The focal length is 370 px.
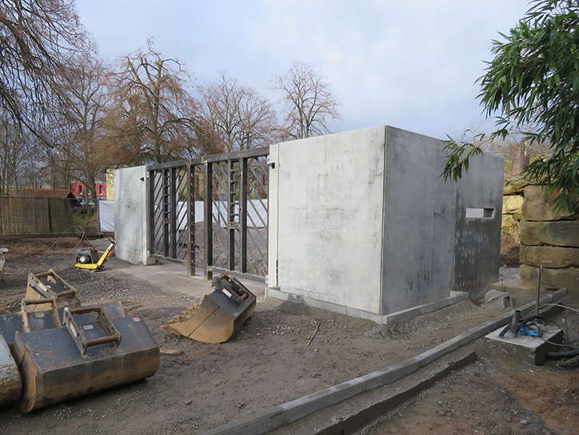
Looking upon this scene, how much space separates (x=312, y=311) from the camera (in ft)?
19.7

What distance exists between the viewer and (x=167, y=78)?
1788 cm

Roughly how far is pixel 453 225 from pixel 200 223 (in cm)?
1370

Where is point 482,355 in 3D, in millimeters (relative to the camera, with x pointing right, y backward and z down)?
(2410, -4638, 1717)

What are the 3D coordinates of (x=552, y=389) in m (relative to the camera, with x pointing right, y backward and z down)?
(2.79, -3.95, 1.83)

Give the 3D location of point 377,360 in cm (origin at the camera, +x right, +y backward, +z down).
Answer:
(99, -422, 163)

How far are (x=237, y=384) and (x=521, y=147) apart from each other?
13.9 m

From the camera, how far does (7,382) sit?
2.66 metres

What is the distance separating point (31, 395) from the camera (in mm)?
2716

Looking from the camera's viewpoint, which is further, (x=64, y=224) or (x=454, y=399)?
(x=64, y=224)

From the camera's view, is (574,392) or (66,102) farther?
(66,102)

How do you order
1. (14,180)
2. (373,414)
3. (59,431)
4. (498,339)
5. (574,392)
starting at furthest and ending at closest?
(14,180), (498,339), (574,392), (373,414), (59,431)

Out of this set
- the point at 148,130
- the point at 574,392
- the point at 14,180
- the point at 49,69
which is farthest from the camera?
the point at 14,180

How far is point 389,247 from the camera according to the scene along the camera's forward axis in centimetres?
537

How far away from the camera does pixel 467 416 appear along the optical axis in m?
3.30

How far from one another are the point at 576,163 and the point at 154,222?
977cm

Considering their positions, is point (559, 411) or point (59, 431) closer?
point (59, 431)

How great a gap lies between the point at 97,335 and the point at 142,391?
0.67 meters

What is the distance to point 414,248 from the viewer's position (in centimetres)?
579

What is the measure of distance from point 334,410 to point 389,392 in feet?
2.29

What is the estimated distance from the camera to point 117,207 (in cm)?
1211

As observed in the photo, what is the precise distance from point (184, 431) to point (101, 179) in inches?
1221

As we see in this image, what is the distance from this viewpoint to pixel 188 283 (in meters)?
8.41
